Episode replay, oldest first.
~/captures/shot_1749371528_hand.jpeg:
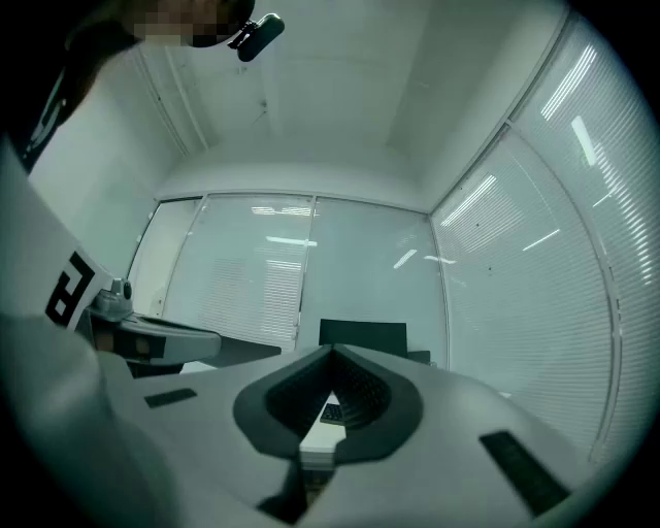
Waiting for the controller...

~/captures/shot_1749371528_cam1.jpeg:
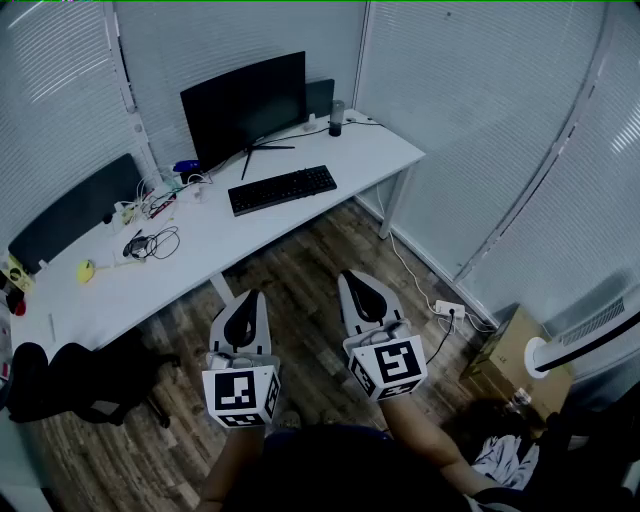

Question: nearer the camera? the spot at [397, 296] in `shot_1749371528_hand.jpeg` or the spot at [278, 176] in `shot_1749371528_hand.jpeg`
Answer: spot at [397, 296] in `shot_1749371528_hand.jpeg`

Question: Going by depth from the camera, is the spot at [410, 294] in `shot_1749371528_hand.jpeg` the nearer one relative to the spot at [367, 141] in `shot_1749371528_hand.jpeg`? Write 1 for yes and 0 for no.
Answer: 1

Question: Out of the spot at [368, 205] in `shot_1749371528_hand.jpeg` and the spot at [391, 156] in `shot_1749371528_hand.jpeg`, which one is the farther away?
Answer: spot at [391, 156] in `shot_1749371528_hand.jpeg`

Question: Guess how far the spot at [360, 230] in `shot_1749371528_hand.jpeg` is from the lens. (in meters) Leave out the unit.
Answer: 1.42

